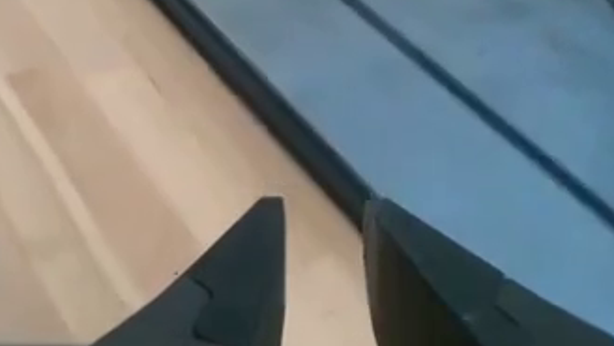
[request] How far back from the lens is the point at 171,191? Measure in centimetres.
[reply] Roughly 41.5 centimetres from the viewpoint.
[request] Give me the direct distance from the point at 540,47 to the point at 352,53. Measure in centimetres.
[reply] Around 80.3 centimetres, point to point.
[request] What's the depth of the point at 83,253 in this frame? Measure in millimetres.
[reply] That's 371 millimetres.
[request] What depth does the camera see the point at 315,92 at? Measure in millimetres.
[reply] It's 1898 millimetres away.
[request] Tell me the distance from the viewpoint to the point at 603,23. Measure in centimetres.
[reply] Approximately 260.9 centimetres.
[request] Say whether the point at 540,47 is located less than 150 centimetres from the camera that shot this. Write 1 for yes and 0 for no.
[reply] 0
